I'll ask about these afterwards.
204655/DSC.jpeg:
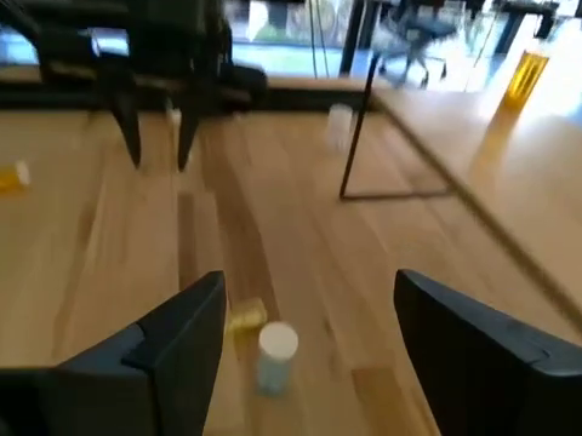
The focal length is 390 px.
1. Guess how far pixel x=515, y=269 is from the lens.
around 43.8 centimeters
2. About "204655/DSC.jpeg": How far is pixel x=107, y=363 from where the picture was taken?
around 5.8 centimeters
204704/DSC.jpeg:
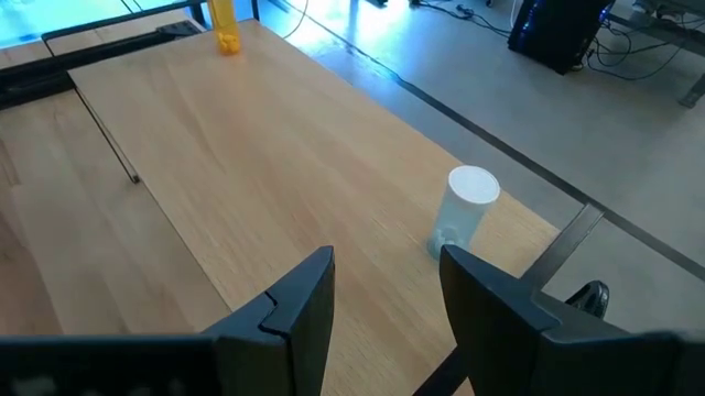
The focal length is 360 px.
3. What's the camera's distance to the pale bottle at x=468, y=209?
around 17.9 centimeters
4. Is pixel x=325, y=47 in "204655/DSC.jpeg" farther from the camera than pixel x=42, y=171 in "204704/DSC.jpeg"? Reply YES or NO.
YES
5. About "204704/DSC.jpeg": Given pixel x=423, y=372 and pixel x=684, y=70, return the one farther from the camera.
pixel x=684, y=70
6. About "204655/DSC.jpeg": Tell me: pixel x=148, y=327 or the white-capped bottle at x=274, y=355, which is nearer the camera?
pixel x=148, y=327
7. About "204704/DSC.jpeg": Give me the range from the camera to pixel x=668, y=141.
around 197.1 centimeters
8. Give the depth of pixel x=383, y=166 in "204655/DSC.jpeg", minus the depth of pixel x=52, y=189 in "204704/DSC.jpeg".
15.9 centimeters
